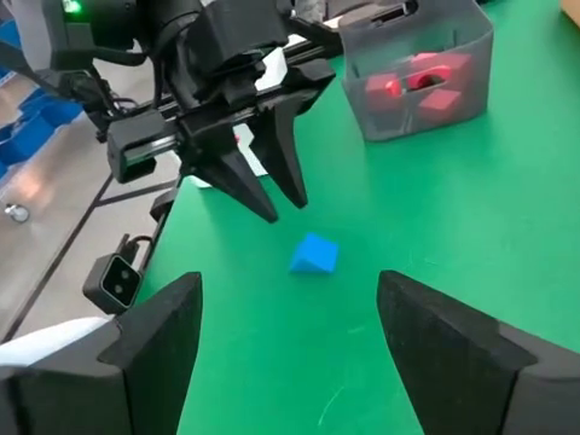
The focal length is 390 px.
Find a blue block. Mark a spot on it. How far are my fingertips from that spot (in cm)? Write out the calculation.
Where the fingertips would meet: at (288, 286), depth ≈ 10.9 cm
Blue block: at (314, 259), depth ≈ 31.1 cm
Ahead = object depth - fingertip depth = 31.1 - 10.9 = 20.2 cm
Right of the fingertips ≈ 4.0 cm
Down from the fingertips ≈ 1.3 cm
Total distance = √(ahead² + right² + down²) = √(20.2² + 4.0² + 1.3²) = 20.6 cm
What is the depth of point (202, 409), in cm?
27.7
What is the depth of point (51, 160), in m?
3.457
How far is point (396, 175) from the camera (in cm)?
35.8
